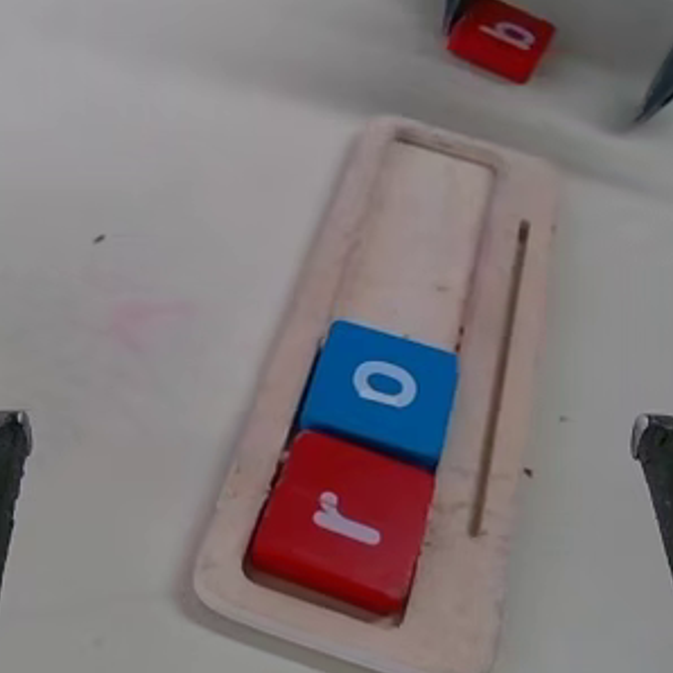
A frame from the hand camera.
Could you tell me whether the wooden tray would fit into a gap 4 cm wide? no
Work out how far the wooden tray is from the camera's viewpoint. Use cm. 24.1 cm
